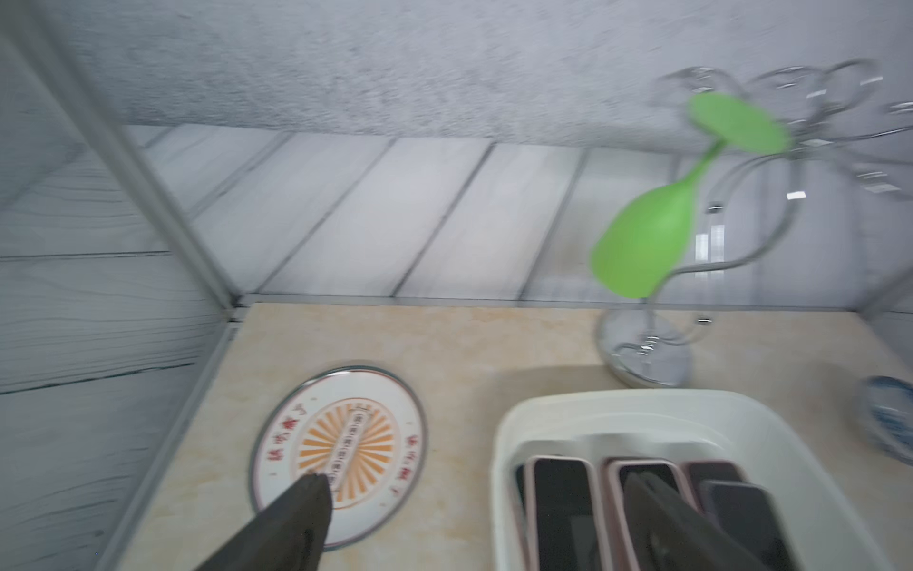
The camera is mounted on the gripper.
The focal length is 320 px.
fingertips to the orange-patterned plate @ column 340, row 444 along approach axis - 190 mm
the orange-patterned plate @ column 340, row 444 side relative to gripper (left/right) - left
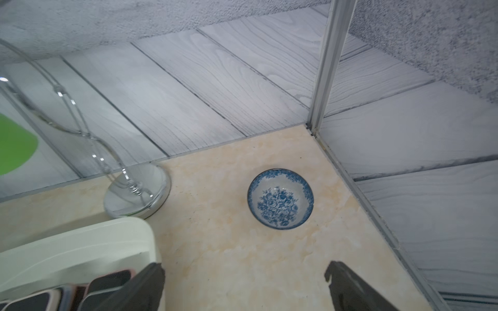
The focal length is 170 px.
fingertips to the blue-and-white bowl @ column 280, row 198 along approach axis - 217 mm
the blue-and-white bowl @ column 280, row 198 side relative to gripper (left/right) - right
